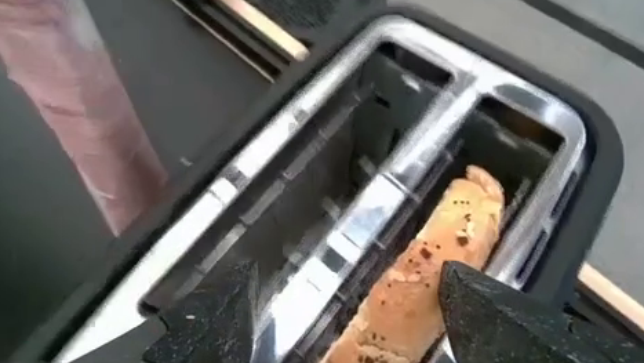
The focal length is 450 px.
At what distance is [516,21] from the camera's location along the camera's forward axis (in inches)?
63.83

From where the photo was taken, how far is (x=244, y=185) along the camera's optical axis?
154mm

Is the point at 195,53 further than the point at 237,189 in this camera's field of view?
Yes

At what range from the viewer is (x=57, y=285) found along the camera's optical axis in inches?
12.44

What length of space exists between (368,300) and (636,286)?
1.345 meters

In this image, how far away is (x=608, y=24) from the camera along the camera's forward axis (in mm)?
1608

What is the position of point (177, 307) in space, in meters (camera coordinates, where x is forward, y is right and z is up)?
(0.076, -0.025, -0.022)

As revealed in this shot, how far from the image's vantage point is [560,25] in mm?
1606

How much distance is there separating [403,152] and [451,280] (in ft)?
0.234

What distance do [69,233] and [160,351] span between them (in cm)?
32.3

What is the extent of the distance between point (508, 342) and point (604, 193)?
11.3cm

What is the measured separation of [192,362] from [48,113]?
17.8 centimetres

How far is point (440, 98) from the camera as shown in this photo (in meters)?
0.171

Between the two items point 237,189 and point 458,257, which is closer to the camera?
point 458,257

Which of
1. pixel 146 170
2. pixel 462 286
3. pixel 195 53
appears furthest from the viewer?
pixel 195 53

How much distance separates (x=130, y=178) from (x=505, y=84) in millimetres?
200

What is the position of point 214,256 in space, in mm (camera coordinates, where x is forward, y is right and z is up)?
(151, -37, -25)

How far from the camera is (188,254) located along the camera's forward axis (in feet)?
0.469

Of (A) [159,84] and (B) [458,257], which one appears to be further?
(A) [159,84]

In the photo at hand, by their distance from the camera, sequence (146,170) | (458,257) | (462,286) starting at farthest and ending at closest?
(146,170)
(458,257)
(462,286)

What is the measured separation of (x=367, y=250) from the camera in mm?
145

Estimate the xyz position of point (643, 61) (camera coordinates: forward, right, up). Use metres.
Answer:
(1.520, 1.071, 0.399)

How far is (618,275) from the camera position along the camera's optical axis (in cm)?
117.8
